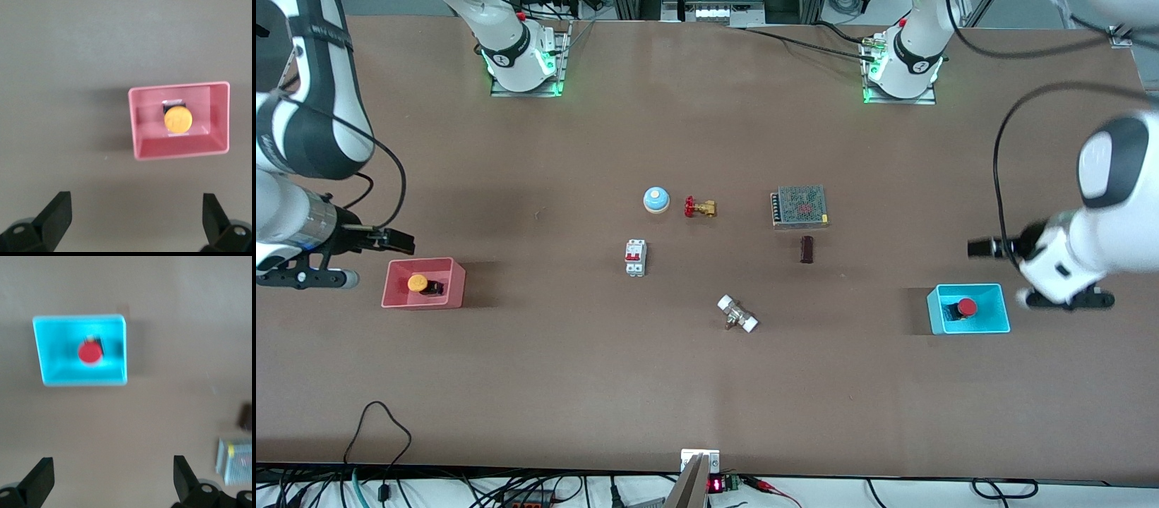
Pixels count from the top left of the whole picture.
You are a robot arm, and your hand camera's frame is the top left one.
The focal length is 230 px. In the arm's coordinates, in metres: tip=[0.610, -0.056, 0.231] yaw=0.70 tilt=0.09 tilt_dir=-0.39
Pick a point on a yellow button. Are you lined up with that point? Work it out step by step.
Yellow button: pixel (176, 119)
Going straight down, the gripper lands at: (140, 124)
Error right in the image ≈ 0.052 m
Error up in the image ≈ 0.026 m
Image right, in the arm's axes = (cos(yaw), sin(yaw)) = (cos(0.70), sin(0.70)) = (0.765, 0.644)
Image up, in the arm's axes = (-sin(yaw), cos(yaw)) = (-0.644, 0.765)
Move = error right × image right + error up × image up = 0.052 × (0.765, 0.644) + 0.026 × (-0.644, 0.765) = (0.023, 0.053) m
Target = tip + move = (0.610, -0.056) + (0.023, 0.053) = (0.633, -0.003) m
Length of the move = √(0.023² + 0.053²) = 0.058 m
Lined up (within 0.02 m)? 0.058 ≥ 0.02, so no
